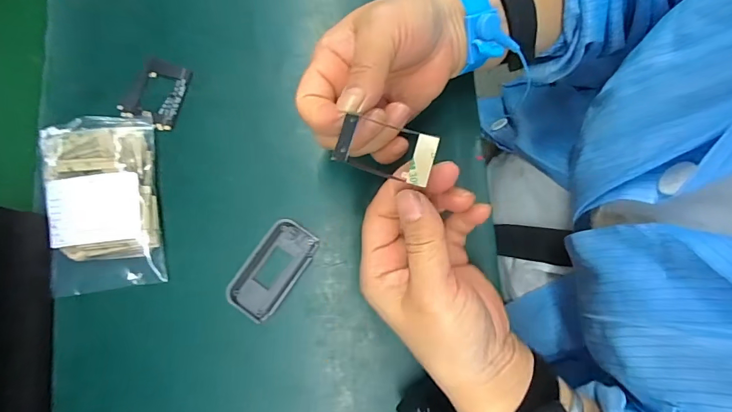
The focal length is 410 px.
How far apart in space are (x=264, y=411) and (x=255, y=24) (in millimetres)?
313

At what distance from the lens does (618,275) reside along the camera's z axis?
0.754 feet

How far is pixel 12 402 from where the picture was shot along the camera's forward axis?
10.85 inches

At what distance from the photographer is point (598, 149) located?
25.9 centimetres

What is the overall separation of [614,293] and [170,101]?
34.8cm

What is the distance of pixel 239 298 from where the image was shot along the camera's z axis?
1.000 feet

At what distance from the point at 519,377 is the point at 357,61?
199 millimetres

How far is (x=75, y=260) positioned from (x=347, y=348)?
212 mm

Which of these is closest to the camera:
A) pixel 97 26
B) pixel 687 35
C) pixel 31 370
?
pixel 687 35

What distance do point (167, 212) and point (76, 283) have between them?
8.2 centimetres

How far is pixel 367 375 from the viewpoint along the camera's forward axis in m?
0.301

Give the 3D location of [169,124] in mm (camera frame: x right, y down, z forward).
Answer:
(-160, -67, 333)

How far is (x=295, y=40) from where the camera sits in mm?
351

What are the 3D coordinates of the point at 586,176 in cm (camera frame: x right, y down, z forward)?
(14.4, -1.9, 26.6)

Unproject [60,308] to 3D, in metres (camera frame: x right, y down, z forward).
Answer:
(-0.225, 0.076, 0.301)

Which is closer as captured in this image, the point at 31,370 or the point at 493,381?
the point at 493,381

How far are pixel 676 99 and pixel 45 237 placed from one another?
415 mm

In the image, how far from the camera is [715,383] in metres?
0.188

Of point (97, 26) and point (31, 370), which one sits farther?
point (97, 26)

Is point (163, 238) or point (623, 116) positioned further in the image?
point (163, 238)

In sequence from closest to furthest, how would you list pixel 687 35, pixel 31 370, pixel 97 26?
1. pixel 687 35
2. pixel 31 370
3. pixel 97 26

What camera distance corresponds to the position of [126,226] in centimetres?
30.2

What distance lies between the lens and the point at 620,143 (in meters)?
0.240
